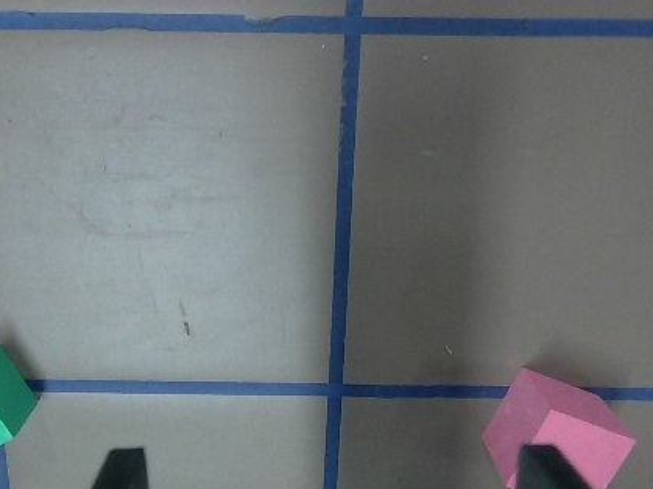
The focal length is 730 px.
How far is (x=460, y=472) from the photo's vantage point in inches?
20.49

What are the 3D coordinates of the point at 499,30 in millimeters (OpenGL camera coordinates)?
(101, 125, -442)

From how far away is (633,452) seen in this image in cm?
52.3

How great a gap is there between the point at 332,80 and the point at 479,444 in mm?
271

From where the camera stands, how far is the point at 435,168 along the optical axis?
1.515 feet

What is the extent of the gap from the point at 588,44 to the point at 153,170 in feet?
0.89

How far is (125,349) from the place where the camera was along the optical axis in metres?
0.48

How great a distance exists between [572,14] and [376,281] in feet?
0.64

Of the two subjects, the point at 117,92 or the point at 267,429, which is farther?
the point at 267,429

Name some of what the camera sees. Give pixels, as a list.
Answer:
- pink cube (557, 435)

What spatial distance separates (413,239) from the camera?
18.62 inches

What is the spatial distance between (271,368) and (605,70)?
0.914ft

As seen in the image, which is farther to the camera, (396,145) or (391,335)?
(391,335)

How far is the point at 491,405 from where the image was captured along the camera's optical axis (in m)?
0.51

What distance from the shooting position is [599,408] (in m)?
0.48

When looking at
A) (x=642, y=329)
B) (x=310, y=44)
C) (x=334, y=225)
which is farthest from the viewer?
(x=642, y=329)

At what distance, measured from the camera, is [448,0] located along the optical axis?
1.432 feet

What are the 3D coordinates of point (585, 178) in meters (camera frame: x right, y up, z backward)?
(0.160, 0.041, -0.468)
